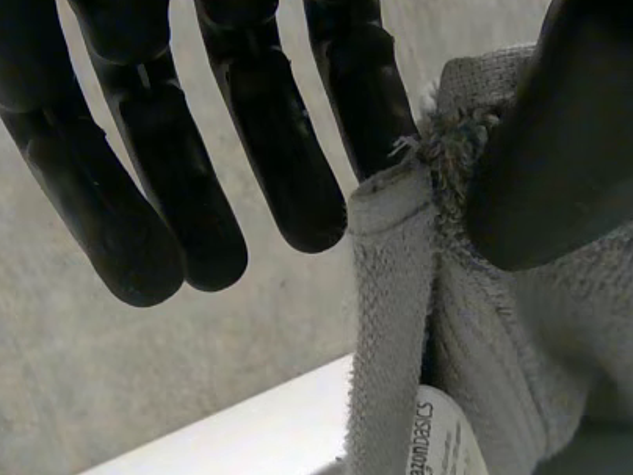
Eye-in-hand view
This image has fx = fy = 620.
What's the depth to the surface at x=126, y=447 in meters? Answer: 0.617
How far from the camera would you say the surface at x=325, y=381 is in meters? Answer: 0.611
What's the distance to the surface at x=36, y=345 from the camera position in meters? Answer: 0.594
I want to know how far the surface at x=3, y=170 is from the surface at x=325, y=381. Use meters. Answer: 0.366
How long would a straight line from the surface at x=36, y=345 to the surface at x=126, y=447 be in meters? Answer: 0.137
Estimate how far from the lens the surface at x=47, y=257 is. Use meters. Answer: 0.591
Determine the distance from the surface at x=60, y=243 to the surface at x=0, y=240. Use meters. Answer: 0.053
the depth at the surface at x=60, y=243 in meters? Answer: 0.592
